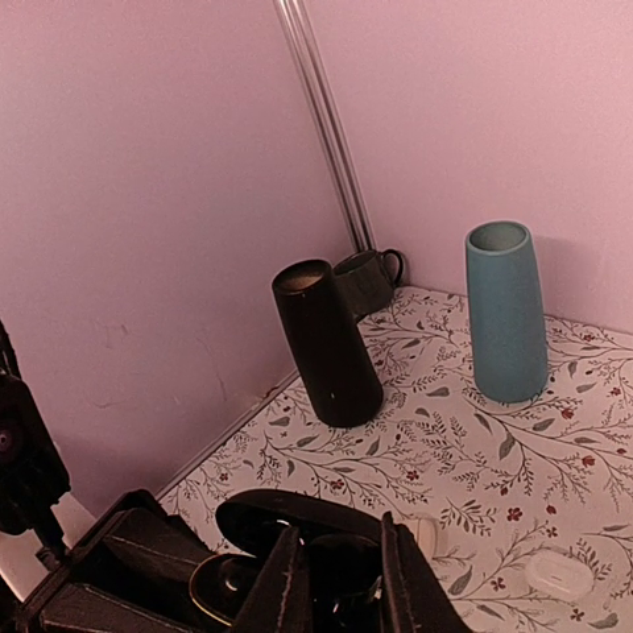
> Suppose the camera were aimed squarely at the black cylinder at (339, 376). Which way, right or left, should it pan to center the teal cup at (503, 277)? Format: JSON
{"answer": "right"}
> If x-coordinates increased from the right edge toward the left edge, would the teal cup at (503, 277) have a lower x-coordinate than the black cylinder at (339, 376)? Format: JSON
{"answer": "yes"}
